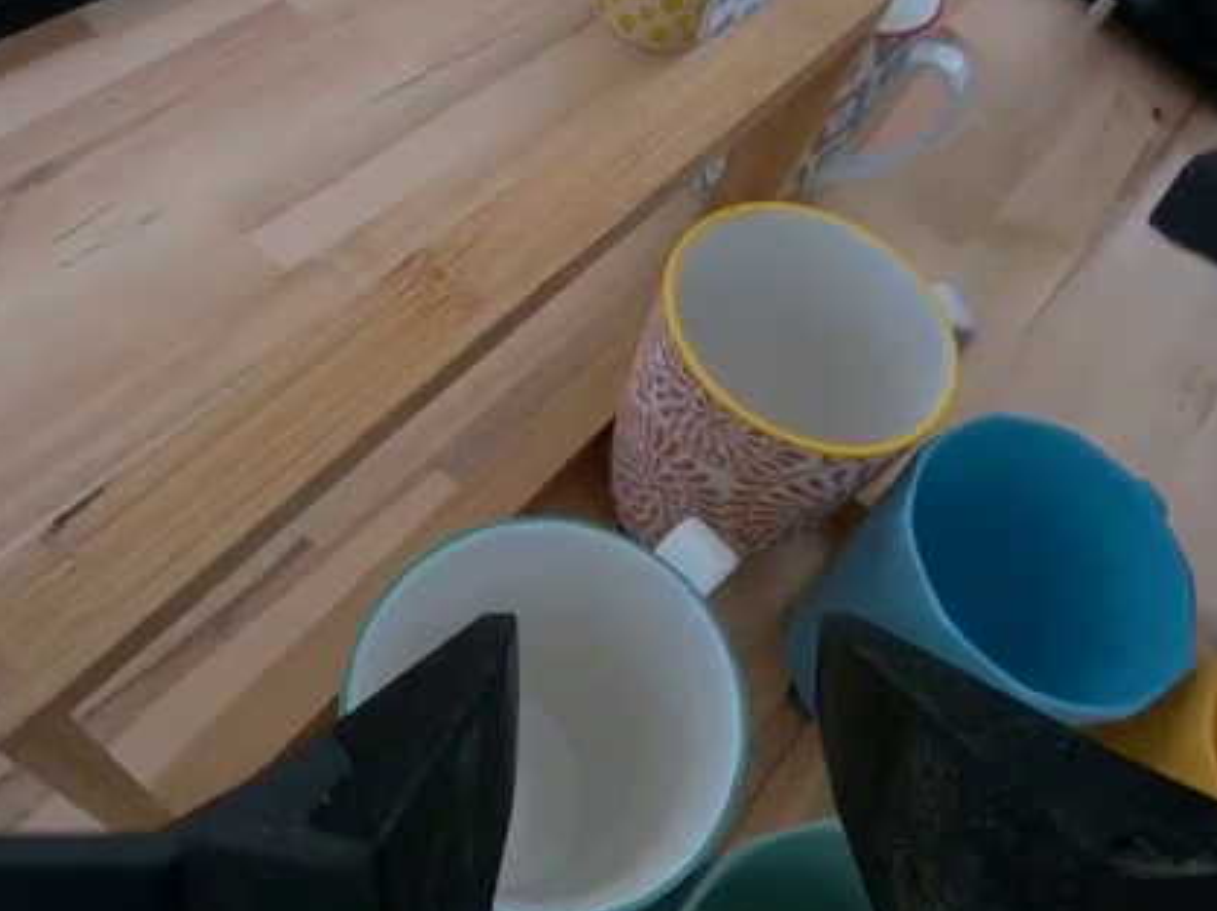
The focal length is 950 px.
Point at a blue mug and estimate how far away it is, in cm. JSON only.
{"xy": [1028, 567], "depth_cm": 29.8}
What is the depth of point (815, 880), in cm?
23.9
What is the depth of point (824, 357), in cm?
28.3
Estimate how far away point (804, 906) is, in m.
0.253
